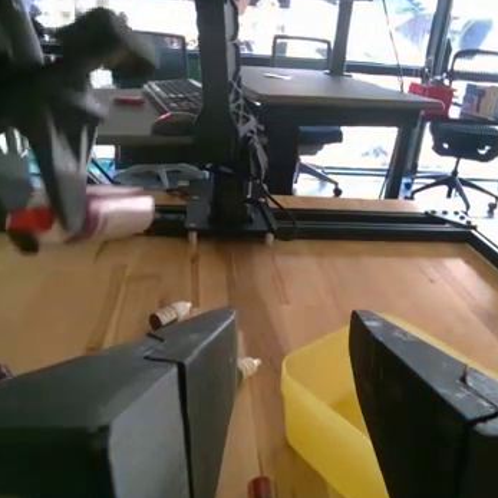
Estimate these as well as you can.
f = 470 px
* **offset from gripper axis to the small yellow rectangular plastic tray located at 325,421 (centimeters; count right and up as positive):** [3.3, -15.0]
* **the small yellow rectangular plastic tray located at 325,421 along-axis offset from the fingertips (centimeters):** 14.1
